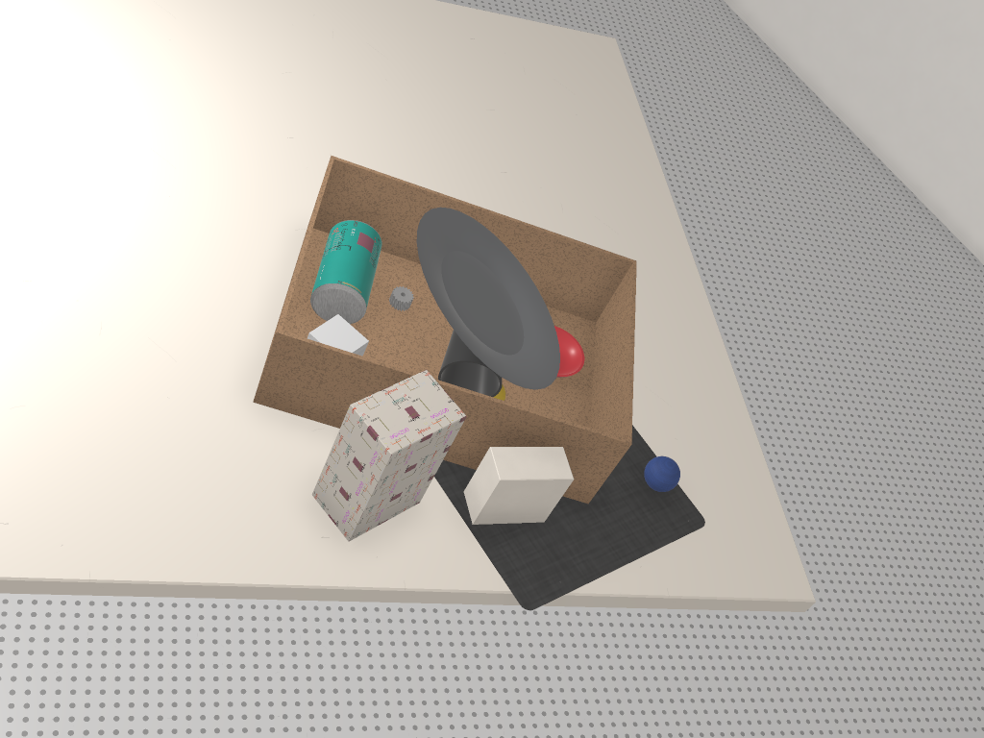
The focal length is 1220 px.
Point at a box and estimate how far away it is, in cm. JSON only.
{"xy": [518, 484], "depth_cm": 129.1}
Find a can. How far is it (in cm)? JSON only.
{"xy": [347, 271], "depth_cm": 141.8}
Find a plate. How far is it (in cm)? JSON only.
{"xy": [488, 298], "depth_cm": 142.0}
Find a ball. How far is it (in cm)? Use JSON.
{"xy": [662, 474], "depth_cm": 143.2}
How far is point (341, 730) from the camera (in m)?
1.900
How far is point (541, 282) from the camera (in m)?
1.569
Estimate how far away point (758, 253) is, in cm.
307.6
